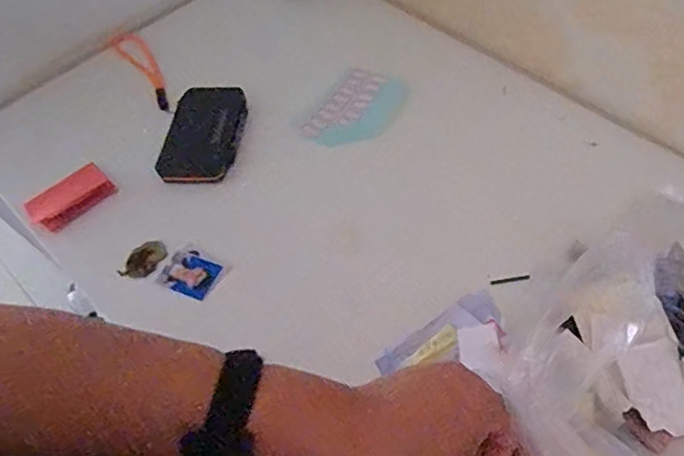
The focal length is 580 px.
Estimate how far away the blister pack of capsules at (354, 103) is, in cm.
63.9
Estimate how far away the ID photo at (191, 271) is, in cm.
53.0
